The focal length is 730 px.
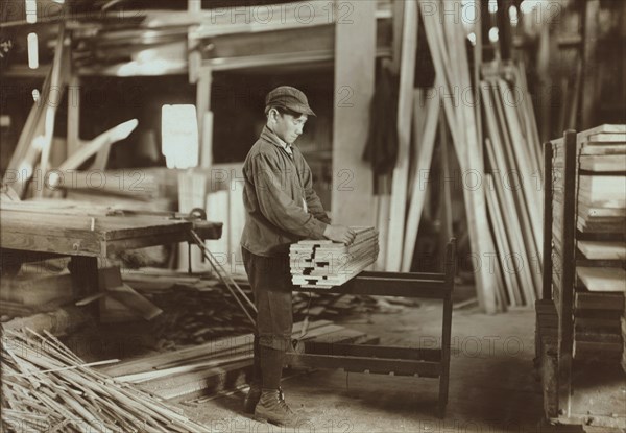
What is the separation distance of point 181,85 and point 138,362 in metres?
5.26

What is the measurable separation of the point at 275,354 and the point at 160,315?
2.30 m

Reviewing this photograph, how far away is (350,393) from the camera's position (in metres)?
4.68

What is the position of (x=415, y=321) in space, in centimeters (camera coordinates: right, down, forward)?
(95, 97, 668)

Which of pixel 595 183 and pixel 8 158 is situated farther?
pixel 8 158

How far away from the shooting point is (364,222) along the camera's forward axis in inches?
293

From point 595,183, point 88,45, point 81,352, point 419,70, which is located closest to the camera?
point 595,183

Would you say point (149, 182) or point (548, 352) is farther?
point (149, 182)

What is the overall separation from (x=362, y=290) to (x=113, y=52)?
6.10 m

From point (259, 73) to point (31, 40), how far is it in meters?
2.93

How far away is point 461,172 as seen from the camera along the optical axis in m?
7.20

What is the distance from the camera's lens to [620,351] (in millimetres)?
3385

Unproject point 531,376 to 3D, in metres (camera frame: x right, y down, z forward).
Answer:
(1.50, 1.09, 4.96)

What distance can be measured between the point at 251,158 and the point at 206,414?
154cm

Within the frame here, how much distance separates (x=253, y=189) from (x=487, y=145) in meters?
3.76

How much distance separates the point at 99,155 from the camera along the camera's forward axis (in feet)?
29.5

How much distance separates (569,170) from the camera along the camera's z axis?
11.3 feet

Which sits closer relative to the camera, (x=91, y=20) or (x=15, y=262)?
(x=15, y=262)

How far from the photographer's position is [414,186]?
741cm

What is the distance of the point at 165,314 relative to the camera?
248 inches

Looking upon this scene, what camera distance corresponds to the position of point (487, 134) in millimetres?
7246

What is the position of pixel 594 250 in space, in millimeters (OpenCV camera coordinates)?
(1225, 150, 3162)

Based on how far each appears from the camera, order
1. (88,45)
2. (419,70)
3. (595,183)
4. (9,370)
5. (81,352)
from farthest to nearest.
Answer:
(88,45), (419,70), (81,352), (9,370), (595,183)
